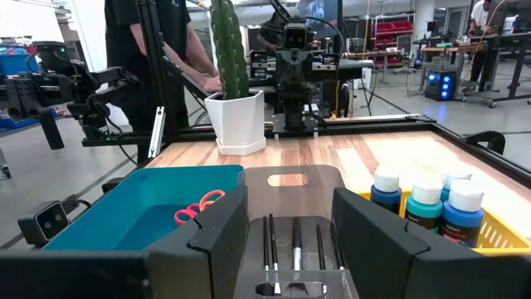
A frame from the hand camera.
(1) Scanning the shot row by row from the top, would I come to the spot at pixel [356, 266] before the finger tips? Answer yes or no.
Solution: No.
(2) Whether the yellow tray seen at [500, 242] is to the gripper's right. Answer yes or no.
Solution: Yes.
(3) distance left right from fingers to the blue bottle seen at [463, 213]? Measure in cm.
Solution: 18.1 to the right
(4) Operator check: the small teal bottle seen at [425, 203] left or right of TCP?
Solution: right
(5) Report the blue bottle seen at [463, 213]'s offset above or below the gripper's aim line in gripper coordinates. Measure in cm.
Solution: 9.1 down
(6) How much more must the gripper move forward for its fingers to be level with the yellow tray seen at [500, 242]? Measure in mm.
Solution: 135
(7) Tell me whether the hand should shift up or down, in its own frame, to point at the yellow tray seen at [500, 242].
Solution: down
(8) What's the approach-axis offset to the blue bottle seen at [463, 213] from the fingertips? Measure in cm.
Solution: 12.6
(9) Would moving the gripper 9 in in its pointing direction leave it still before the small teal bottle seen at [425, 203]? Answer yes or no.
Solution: No.
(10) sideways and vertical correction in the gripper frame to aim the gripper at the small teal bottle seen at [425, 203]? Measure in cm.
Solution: 15.4 to the right, 9.2 down
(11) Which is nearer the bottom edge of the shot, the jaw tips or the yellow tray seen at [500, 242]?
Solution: The yellow tray seen at [500, 242].
